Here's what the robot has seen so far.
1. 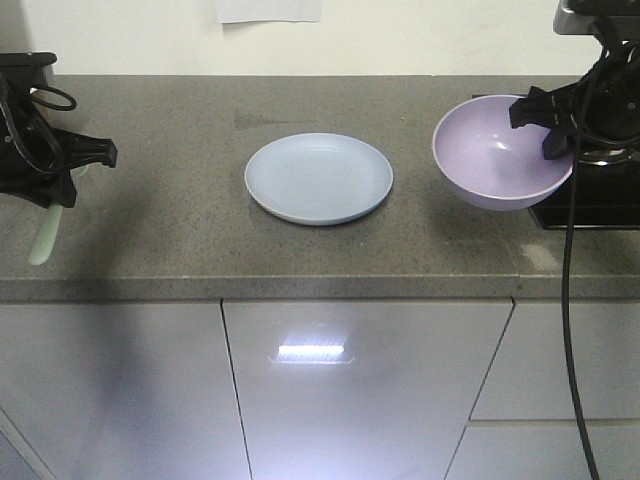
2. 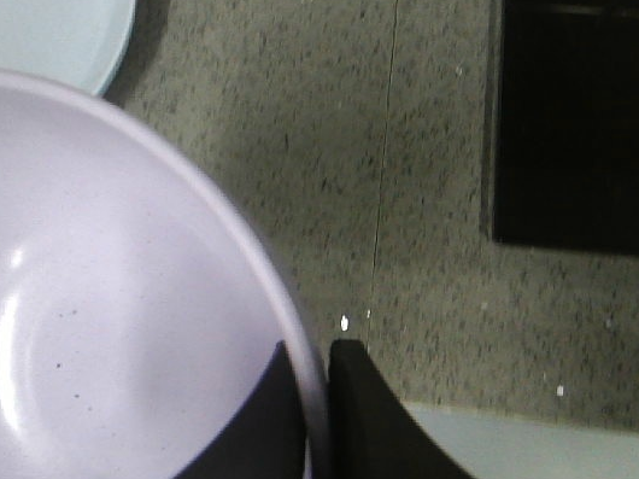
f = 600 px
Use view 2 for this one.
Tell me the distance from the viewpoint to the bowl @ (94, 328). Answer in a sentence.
The bowl @ (94, 328) sits 145 mm from the camera.

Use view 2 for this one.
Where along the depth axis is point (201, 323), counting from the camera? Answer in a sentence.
Point (201, 323) lies at roughly 136 mm from the camera.

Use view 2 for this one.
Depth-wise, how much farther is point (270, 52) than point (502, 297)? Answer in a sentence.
Point (270, 52) is more remote from the camera than point (502, 297) by 53 mm.

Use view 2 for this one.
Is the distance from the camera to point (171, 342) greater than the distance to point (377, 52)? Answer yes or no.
no

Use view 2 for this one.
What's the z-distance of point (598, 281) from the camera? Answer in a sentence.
Measured from the camera, point (598, 281) is 290 mm away.

